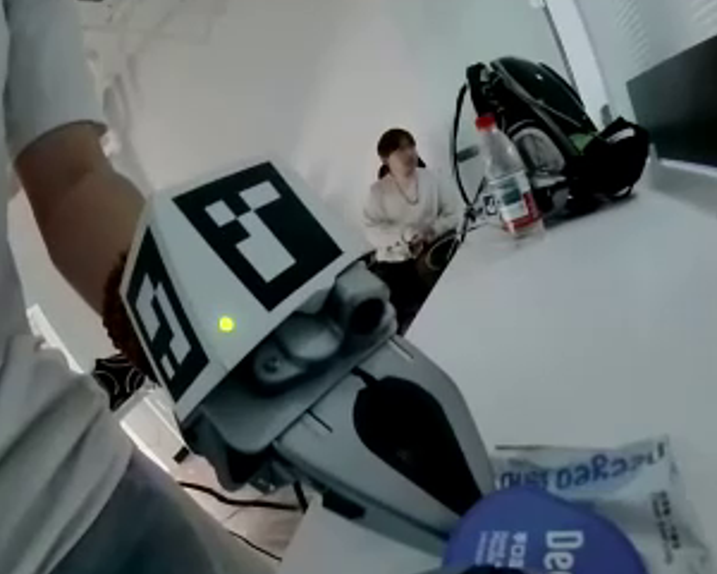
How far would I have to move to get from pixel (474, 257) to pixel (577, 235) in a straight line in centimetres?
Close to 20.5 cm.

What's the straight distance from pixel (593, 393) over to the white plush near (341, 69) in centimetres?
I can't tell, because I don't see any white plush.

Find any lid and give the pixel.
(555, 551)

